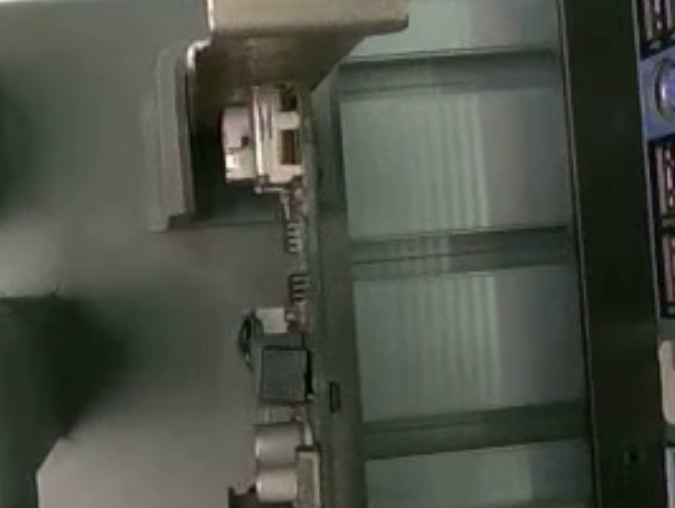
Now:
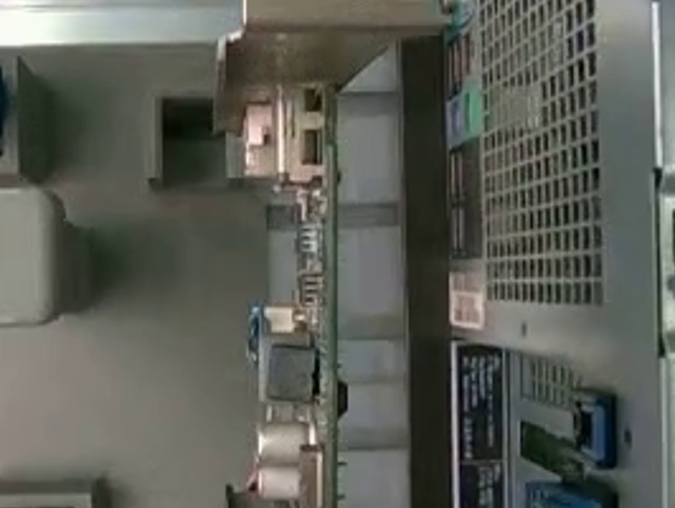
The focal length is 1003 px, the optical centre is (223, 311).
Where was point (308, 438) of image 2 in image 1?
moved
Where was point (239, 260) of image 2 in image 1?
hidden
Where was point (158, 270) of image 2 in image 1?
[183, 358]
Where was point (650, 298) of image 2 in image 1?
out of view
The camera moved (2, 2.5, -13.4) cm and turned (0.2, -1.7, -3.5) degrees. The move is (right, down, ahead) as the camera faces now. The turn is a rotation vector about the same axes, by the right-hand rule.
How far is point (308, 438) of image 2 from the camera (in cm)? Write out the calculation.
In image 1: it moved, so can't triangulate
Depth ≈ 15.2 cm
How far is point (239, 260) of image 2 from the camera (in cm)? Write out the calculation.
In image 1: hidden, so can't triangulate
Depth ≈ 35.0 cm
